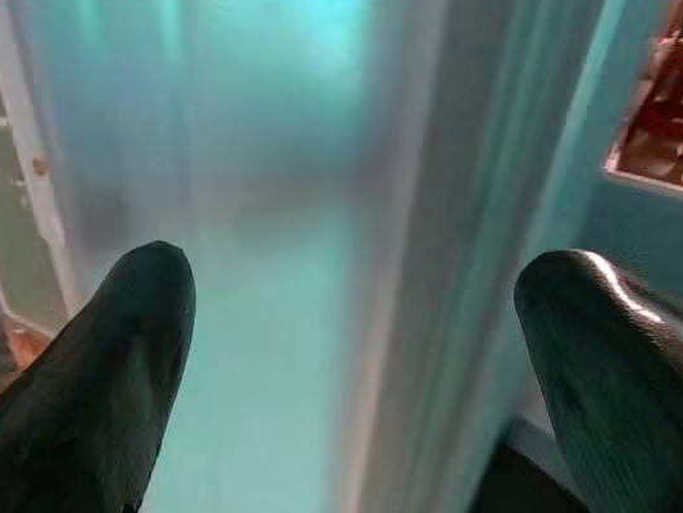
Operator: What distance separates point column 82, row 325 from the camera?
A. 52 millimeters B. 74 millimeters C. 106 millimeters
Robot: B
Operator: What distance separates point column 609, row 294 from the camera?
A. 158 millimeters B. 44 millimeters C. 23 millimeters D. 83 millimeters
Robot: D
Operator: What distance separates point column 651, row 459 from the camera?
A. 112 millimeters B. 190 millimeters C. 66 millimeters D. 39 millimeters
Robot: C
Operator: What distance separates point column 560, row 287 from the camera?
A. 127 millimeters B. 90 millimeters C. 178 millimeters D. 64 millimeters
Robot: B
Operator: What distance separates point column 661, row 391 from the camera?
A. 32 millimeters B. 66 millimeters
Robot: B
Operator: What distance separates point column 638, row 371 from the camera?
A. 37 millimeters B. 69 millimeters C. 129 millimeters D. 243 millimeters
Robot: B
